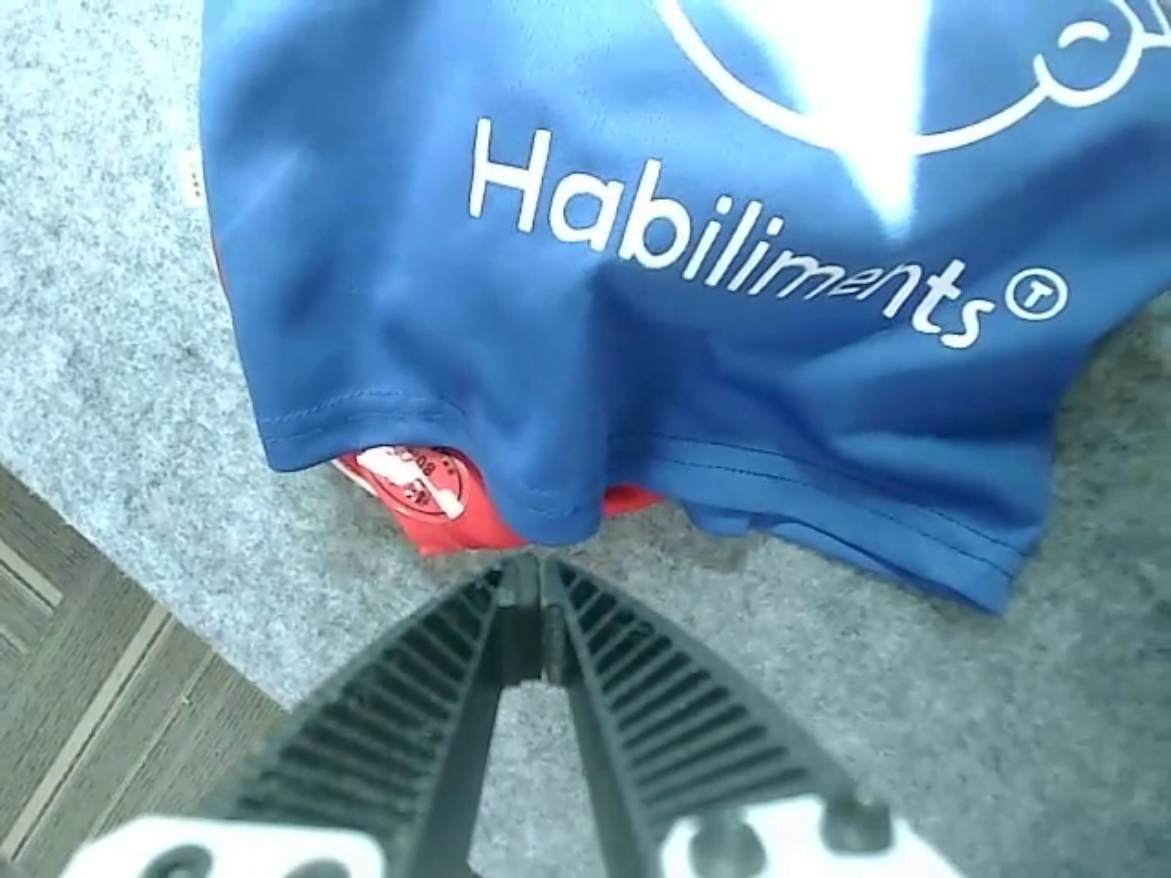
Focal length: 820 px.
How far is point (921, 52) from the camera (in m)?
0.163
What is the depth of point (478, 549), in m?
0.261
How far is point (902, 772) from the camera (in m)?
0.232
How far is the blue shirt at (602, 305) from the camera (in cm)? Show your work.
Real size ≈ 21.3 cm
Opposite edges: (231, 305), (1142, 305)
Size in pixels = 1142 - 231 = 911 px
Distance from the camera = focal length × real size / size in pixels = 820 × 21.3 / 911 = 19.2 cm
